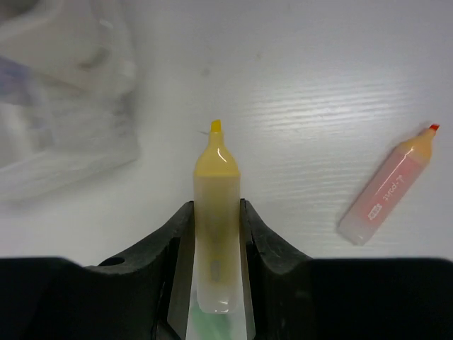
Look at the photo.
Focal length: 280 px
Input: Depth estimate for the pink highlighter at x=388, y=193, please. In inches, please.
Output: 8.3in
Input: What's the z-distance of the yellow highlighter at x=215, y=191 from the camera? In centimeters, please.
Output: 14.1cm
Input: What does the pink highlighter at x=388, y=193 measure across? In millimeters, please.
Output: 26mm
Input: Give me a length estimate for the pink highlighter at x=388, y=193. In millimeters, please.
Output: 109mm
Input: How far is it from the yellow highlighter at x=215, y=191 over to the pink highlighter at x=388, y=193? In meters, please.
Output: 0.146m
